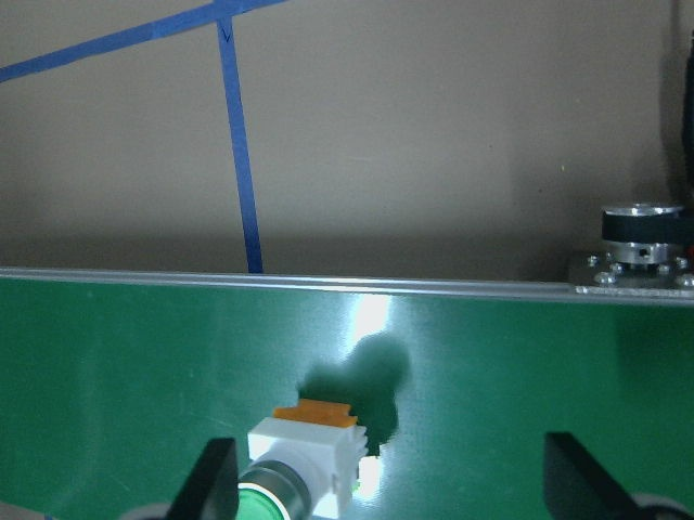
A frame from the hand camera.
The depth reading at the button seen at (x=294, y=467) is 0.20 m.
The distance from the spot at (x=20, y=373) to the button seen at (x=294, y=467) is 0.19 m.
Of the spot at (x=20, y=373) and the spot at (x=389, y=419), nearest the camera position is the spot at (x=389, y=419).
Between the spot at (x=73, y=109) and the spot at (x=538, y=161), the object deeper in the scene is the spot at (x=73, y=109).
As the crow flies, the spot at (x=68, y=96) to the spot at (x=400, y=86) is 0.23 m.
